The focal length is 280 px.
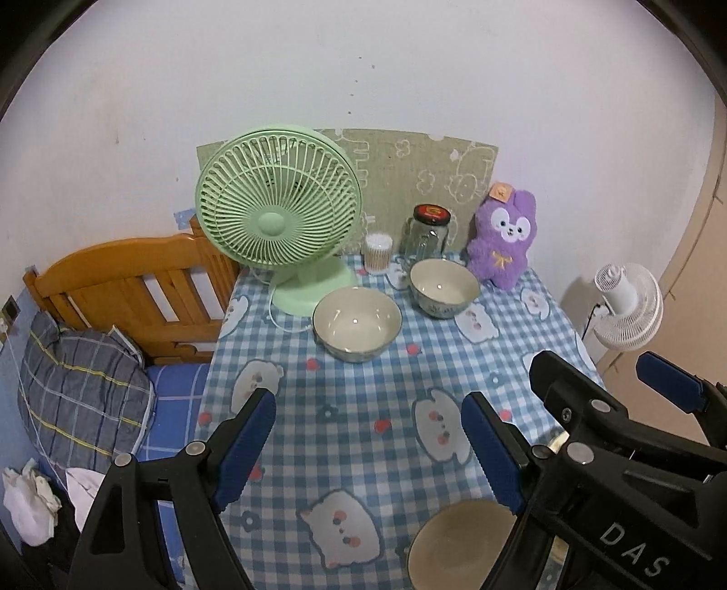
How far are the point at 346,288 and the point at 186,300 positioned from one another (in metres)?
0.476

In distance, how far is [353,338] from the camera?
0.431 m

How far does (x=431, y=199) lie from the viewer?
53.8 cm

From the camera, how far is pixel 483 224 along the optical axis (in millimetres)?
529

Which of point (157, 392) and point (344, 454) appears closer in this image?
point (344, 454)

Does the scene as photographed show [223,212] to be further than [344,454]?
No

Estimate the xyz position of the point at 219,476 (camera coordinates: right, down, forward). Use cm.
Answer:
(-4.4, 4.7, 6.5)

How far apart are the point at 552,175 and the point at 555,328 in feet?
1.188

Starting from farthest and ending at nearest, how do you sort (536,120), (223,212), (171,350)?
(171,350), (536,120), (223,212)

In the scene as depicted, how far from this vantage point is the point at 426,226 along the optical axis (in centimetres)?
48.9

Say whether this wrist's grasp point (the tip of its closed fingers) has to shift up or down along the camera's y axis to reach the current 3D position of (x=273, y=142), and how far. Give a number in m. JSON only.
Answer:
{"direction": "up", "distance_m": 0.221}

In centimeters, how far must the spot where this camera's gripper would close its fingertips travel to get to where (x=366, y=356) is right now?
25.0

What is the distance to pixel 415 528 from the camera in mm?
262

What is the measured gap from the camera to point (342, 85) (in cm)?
35.4

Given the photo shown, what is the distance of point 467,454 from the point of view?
32.9 cm

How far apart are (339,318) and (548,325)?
43.0cm

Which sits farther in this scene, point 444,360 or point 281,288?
point 281,288

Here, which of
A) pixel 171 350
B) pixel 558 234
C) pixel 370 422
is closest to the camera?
pixel 370 422

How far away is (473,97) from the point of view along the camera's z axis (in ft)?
1.225

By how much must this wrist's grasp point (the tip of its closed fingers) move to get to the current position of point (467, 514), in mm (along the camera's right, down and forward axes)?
(100, 160, 81)

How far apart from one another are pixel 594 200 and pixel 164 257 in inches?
43.84

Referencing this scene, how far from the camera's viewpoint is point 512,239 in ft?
1.646

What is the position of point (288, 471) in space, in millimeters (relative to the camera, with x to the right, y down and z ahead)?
(-100, 195, 307)

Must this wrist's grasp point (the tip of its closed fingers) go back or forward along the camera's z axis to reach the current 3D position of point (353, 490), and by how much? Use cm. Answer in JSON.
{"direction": "forward", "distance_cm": 16.5}

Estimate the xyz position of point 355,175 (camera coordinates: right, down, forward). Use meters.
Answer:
(-0.013, -0.168, 0.302)

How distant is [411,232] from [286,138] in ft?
1.051

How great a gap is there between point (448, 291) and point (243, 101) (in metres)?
0.523
